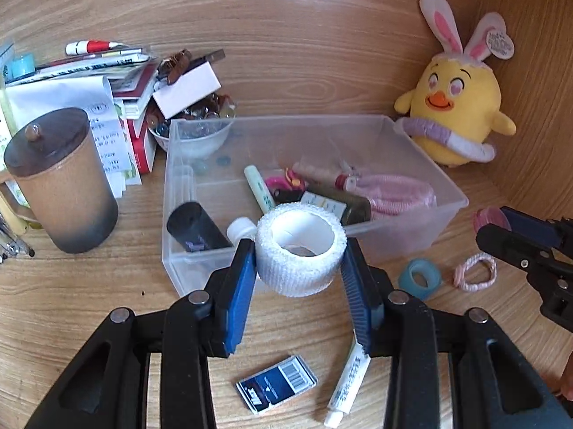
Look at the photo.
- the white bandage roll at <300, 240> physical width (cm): 4
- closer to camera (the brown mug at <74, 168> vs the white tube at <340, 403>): white tube
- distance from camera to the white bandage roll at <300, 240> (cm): 13
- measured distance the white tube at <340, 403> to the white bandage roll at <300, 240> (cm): 12
